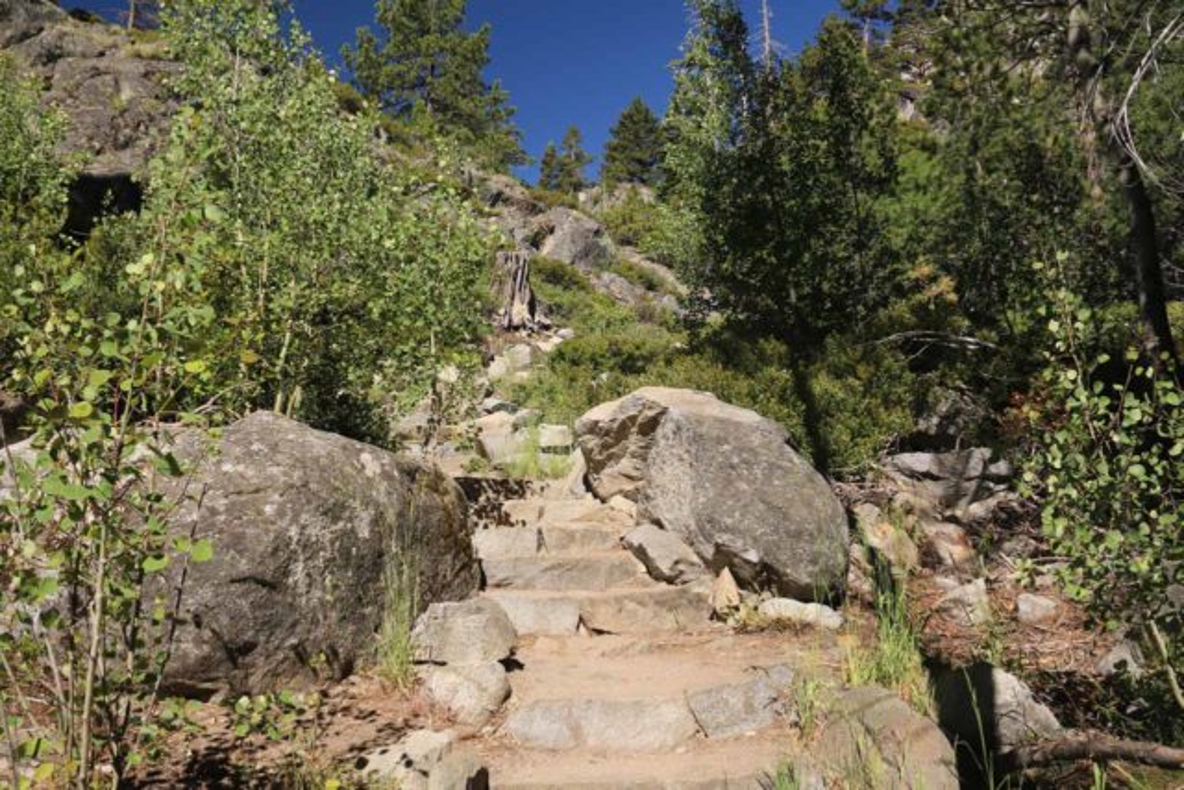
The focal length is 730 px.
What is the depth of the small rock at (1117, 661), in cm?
457.0
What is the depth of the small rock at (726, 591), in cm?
606.2
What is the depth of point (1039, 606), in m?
5.73
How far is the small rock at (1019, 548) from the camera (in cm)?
709.0
